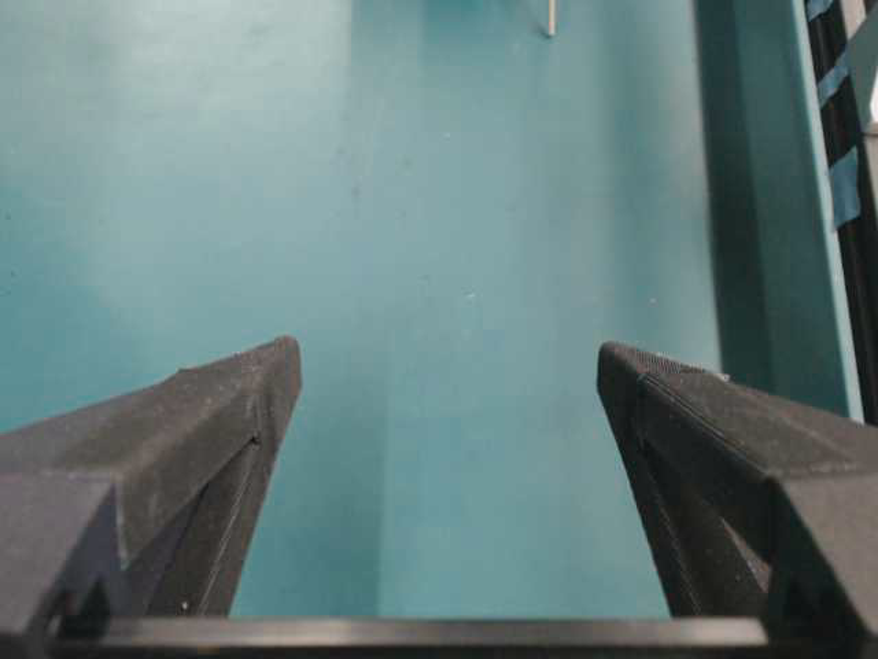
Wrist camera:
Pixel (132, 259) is 0 mm above the work surface.
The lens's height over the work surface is 217 mm.
